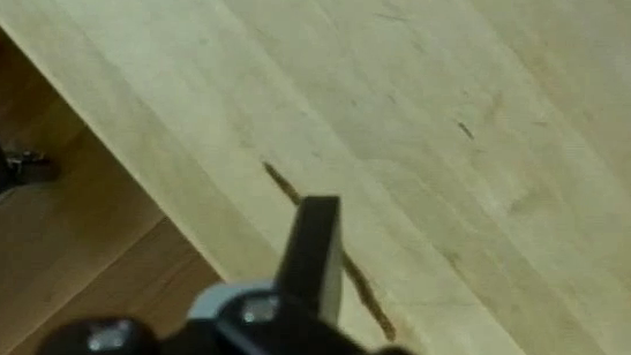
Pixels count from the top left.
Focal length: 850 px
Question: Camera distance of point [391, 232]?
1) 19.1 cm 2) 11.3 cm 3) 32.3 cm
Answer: 3

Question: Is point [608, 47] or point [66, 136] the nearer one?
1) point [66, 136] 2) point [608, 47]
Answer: 2

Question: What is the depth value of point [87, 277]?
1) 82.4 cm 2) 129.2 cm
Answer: 2

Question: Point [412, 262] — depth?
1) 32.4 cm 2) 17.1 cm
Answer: 1

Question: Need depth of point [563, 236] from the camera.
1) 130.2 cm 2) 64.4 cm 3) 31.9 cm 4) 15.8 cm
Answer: 3

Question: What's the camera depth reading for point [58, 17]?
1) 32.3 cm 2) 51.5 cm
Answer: 1

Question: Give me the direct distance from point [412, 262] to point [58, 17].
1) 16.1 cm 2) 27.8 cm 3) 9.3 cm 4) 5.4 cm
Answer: 1

